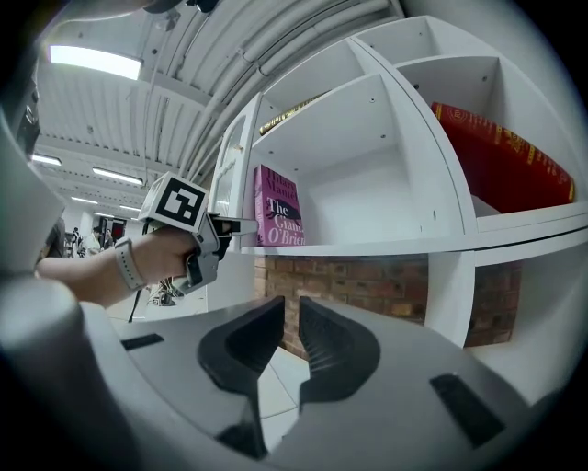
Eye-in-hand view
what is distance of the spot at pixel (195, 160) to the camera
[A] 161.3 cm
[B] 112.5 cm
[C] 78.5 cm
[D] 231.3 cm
[A]
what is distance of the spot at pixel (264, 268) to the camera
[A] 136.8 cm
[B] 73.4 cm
[B]
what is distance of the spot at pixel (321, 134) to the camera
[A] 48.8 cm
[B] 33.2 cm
[B]
